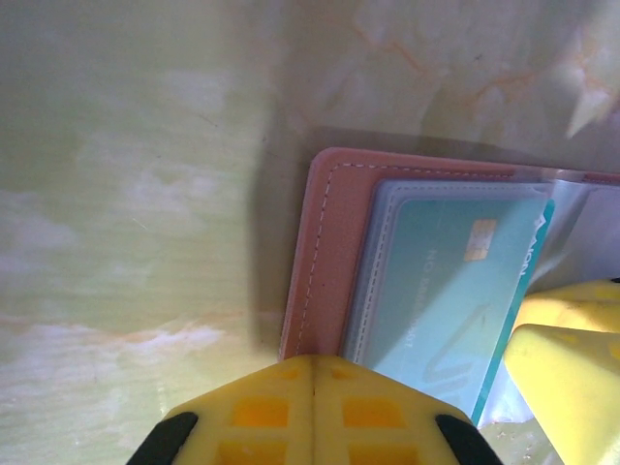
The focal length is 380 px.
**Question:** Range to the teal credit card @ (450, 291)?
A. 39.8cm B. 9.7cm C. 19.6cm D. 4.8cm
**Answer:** B.

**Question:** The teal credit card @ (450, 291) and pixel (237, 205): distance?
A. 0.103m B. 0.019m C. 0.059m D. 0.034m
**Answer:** C.

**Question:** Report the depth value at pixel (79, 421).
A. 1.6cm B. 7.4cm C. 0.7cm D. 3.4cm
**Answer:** B.

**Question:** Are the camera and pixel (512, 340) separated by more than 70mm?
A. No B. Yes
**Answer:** B.

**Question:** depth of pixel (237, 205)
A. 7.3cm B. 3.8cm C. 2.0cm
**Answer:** A.

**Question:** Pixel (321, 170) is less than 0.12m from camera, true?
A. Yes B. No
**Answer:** A.

